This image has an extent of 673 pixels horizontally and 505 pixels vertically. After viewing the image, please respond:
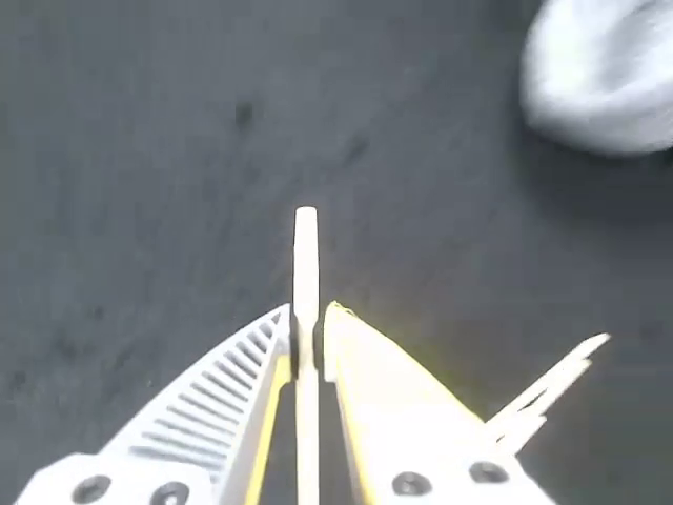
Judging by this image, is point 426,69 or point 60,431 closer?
point 60,431

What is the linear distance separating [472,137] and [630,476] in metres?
0.255

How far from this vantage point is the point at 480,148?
0.348 metres

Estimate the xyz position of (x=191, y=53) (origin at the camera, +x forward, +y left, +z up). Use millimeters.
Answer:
(314, 95, 131)

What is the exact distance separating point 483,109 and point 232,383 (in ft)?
1.040

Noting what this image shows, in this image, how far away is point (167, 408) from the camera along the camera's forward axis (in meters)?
0.092

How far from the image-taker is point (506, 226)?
0.338 metres

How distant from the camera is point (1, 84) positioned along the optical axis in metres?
0.285

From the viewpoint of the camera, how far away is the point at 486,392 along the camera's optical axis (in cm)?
30.8

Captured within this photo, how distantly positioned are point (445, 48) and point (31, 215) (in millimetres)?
301

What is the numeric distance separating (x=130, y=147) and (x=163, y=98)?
0.128ft

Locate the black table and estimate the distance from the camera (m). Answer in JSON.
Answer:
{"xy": [126, 158], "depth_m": 0.293}

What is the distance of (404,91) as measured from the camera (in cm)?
34.3

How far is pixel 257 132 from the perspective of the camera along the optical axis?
1.032ft

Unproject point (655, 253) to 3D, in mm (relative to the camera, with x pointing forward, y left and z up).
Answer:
(368, -247, 0)

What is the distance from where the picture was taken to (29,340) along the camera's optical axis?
0.261 metres
